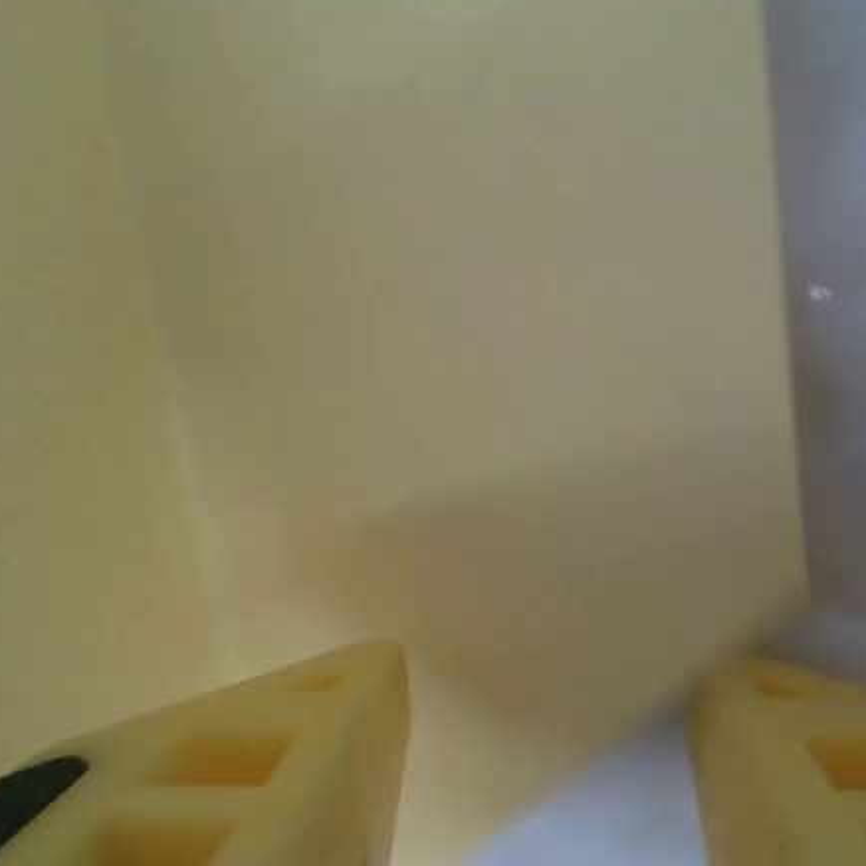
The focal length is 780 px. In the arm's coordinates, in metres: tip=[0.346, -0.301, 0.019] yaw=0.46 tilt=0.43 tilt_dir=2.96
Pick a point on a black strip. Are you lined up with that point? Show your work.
Black strip: pixel (8, 805)
Where the gripper would land: (555, 674)
Gap right in the image ≈ -0.027 m
Gap up in the image ≈ 0.011 m (measured in the arm's xy plane; from this camera angle, the point appears below the landing spot)
Image right, in the arm's axes = (cos(yaw), sin(yaw)) = (cos(0.46), sin(0.46)) = (0.896, 0.444)
Image up, in the arm's axes = (-sin(yaw), cos(yaw)) = (-0.444, 0.896)
Move = gap right × image right + gap up × image up = -0.027 × (0.896, 0.444) + 0.011 × (-0.444, 0.896) = (-0.029, -0.002) m
Goal = tip + move = (0.346, -0.301) + (-0.029, -0.002) = (0.317, -0.303) m
Distance to move = √((-0.029)² + (-0.002)²) = 0.029 m
Lined up (within 0.02 m)? 0.029 ≥ 0.02, so no
